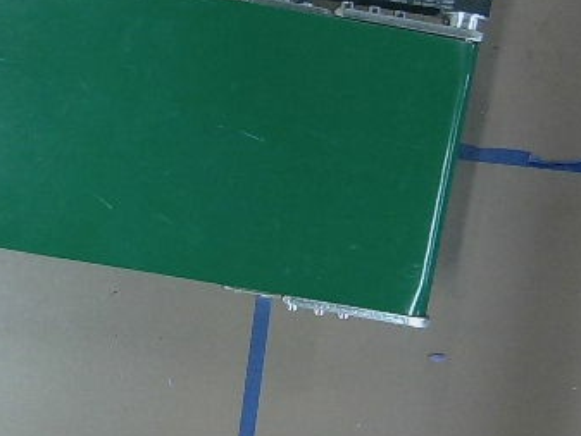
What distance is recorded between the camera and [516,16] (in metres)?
0.500

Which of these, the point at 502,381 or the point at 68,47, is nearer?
the point at 68,47

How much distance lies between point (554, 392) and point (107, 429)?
0.287 meters

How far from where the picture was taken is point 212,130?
42.0 cm

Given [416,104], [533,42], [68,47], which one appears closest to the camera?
[68,47]

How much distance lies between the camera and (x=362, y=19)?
0.418 metres

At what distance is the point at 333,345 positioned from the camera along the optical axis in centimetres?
51.2

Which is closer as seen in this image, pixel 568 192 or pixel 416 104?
pixel 416 104

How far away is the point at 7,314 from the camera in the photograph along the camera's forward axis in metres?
0.481

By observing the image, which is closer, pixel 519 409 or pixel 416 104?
pixel 416 104

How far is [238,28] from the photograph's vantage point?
41.3 centimetres

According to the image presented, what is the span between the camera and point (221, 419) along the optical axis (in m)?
0.509

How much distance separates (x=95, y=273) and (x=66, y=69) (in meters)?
0.138

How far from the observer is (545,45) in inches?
19.89

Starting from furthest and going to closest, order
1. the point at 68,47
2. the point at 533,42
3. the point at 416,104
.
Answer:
the point at 533,42, the point at 416,104, the point at 68,47

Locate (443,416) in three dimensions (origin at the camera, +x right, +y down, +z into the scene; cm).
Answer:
(9.7, 12.6, 52.9)

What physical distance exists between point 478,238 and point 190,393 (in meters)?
0.206

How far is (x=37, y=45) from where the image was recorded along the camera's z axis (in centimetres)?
40.2

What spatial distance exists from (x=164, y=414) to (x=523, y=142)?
0.925 ft

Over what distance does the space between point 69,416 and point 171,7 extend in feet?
0.858

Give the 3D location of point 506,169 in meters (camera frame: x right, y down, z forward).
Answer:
(0.134, -0.031, 0.512)

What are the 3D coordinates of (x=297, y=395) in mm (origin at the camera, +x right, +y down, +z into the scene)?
(4, 112, 514)

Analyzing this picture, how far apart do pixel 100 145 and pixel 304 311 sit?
172 millimetres
